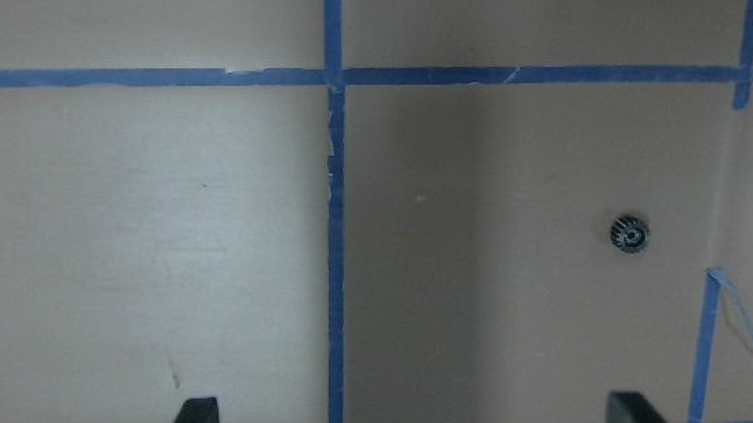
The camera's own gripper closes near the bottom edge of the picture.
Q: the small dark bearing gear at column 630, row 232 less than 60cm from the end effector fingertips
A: yes
